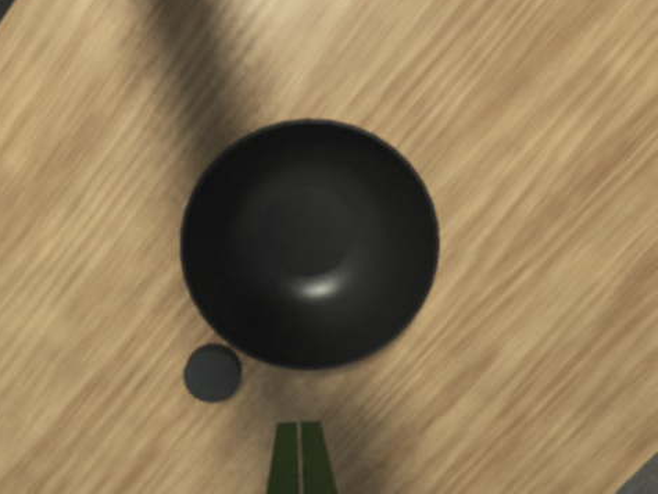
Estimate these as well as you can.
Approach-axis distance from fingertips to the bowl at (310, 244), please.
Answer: 327 millimetres
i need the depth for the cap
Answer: 468 millimetres
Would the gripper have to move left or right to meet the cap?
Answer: Left
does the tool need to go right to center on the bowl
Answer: Yes
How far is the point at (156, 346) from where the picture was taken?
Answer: 479 millimetres
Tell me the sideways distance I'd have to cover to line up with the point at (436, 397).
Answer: 133 millimetres right
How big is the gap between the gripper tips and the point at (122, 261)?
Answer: 362 millimetres
